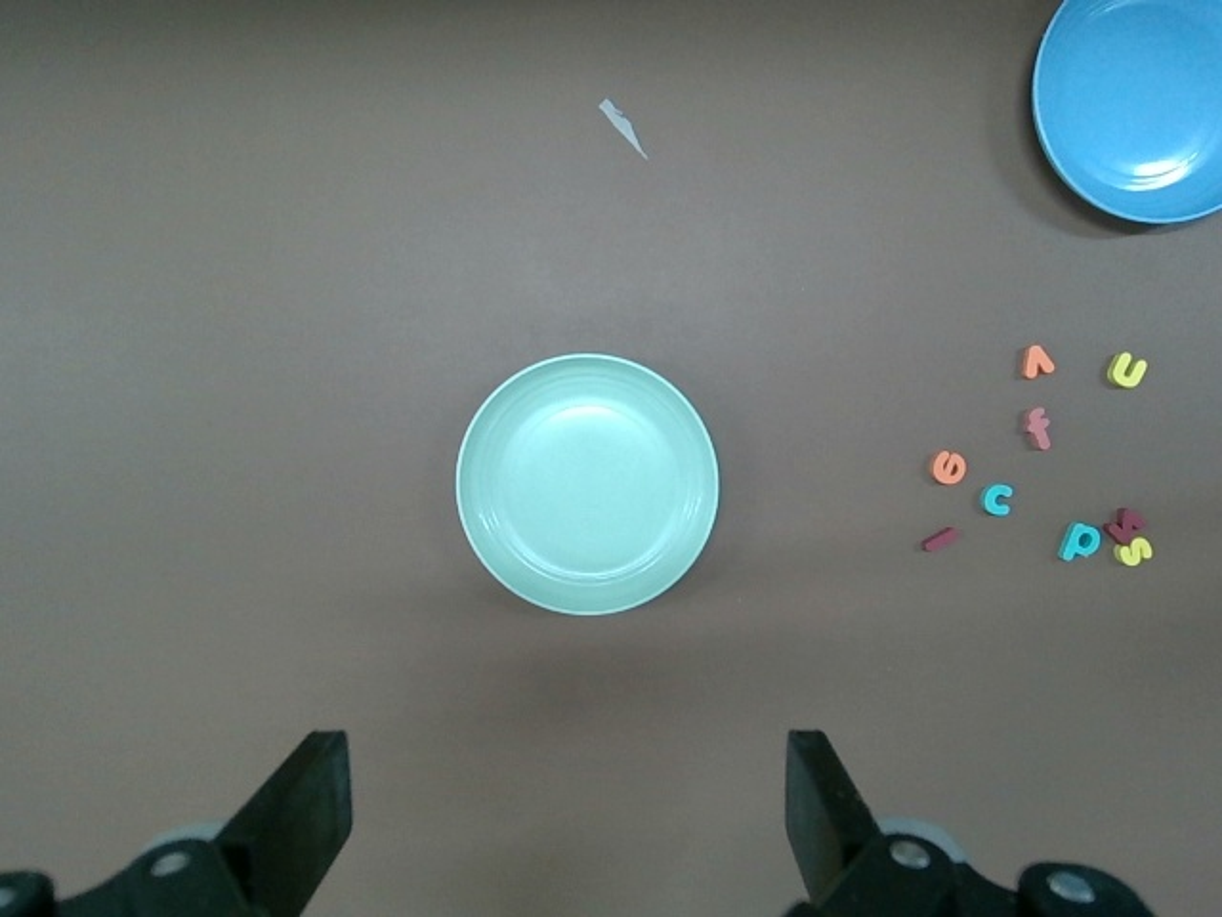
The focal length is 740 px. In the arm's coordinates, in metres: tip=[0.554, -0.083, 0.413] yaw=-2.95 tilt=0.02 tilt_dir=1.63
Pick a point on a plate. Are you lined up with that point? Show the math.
Plate: at (587, 459)
Where the gripper would land: (605, 488)
Gap right in the picture ~ -0.014 m
Gap up in the picture ~ 0.023 m
Picture right, in the arm's axes = (cos(yaw), sin(yaw)) = (cos(-2.95), sin(-2.95)) = (-0.982, -0.190)
Picture up, in the arm's axes = (-sin(yaw), cos(yaw)) = (0.190, -0.982)
Move = gap right * picture right + gap up * picture up = -0.014 * (-0.982, -0.190) + 0.023 * (0.190, -0.982) = (0.018, -0.020) m
New position = tip + move = (0.554, -0.083) + (0.018, -0.020) = (0.572, -0.103) m
Length of the move = sqrt(0.018**2 + (-0.020)**2) = 0.027 m
Lined up (within 0.02 m)? 0.027 >= 0.02, so no
